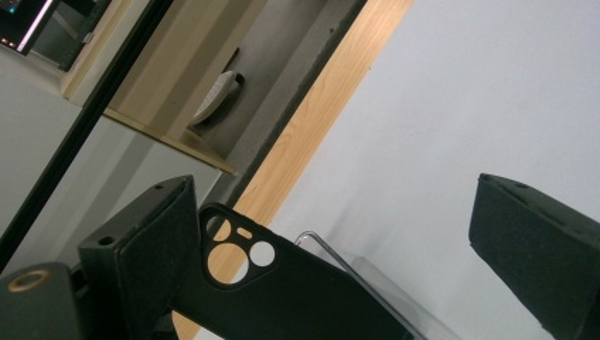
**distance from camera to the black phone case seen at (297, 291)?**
208 millimeters.

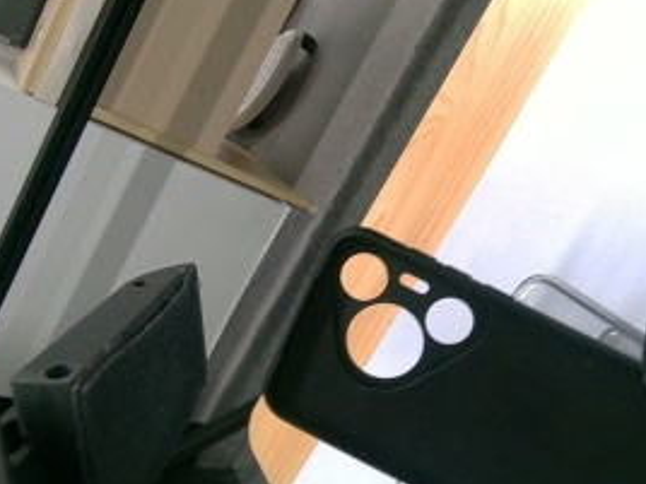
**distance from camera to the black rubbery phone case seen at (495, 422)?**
183 millimeters.

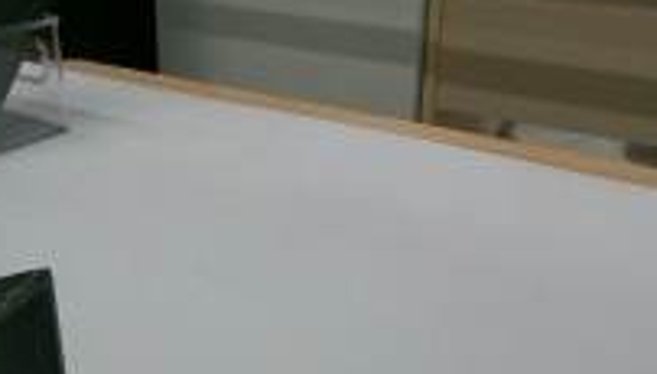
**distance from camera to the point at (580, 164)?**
497 millimeters.

